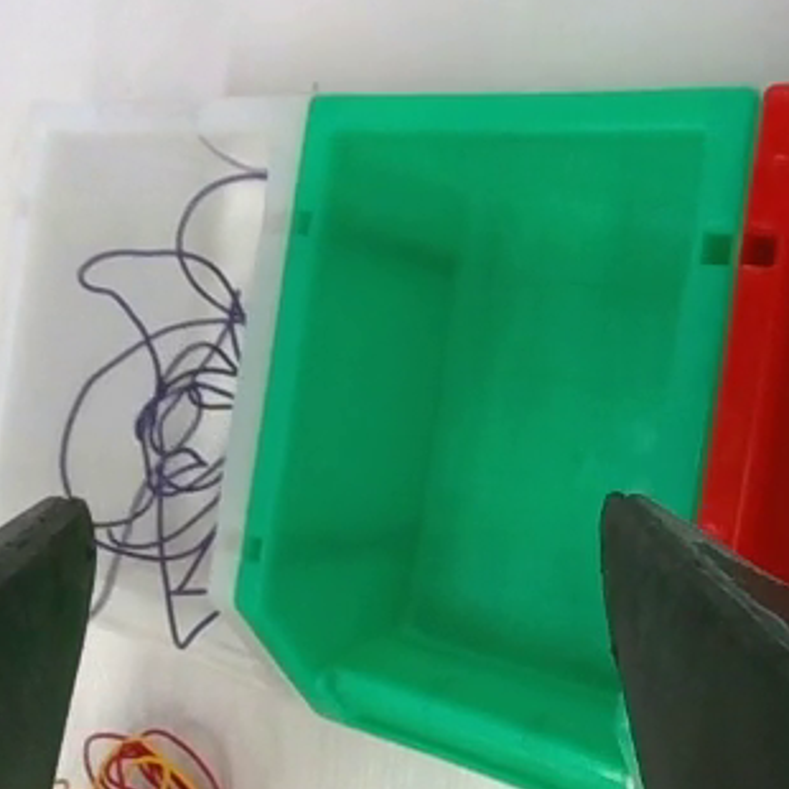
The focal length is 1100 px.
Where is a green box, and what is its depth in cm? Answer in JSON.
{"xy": [510, 220], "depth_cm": 33.0}
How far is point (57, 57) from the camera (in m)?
0.484
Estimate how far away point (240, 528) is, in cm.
30.2
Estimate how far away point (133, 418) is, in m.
0.438
